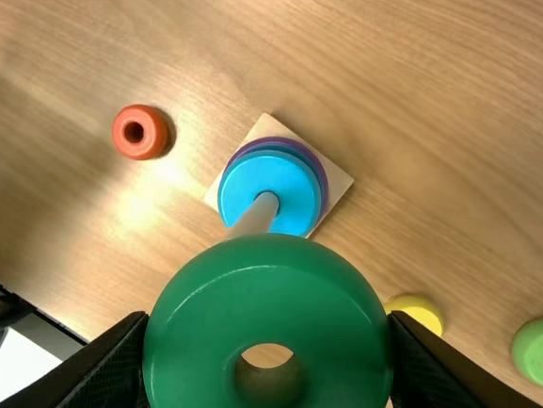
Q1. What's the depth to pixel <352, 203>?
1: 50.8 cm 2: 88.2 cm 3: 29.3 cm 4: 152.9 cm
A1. 3

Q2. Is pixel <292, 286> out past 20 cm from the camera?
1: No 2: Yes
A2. 1

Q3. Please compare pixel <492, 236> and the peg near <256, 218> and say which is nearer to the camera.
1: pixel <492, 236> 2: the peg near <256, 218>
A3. 2

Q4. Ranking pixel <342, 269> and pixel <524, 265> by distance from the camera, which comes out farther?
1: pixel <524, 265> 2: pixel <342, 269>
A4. 1

